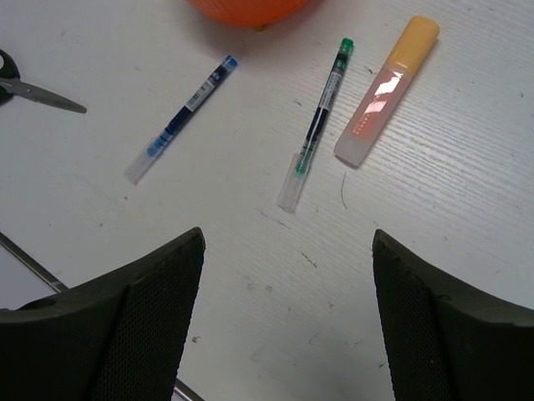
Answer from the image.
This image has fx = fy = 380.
For the next grasp on the metal strip seen at x=192, y=399, shift left or shift right?
A. left
B. right
A. left
To center the gripper on the peach-orange highlighter seen at x=381, y=100, go left or right?
A. right
B. left
A. right
How far back from the lens is the peach-orange highlighter seen at x=381, y=100?
A. 41 centimeters
B. 62 centimeters
C. 92 centimeters
D. 28 centimeters
D. 28 centimeters
Robot self-check: advance 20 centimeters in gripper direction; still short of the green pen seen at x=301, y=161?
A. No
B. Yes
A. No
so is the black-handled scissors left of the tool tip or what
A. Yes
B. No
A. Yes
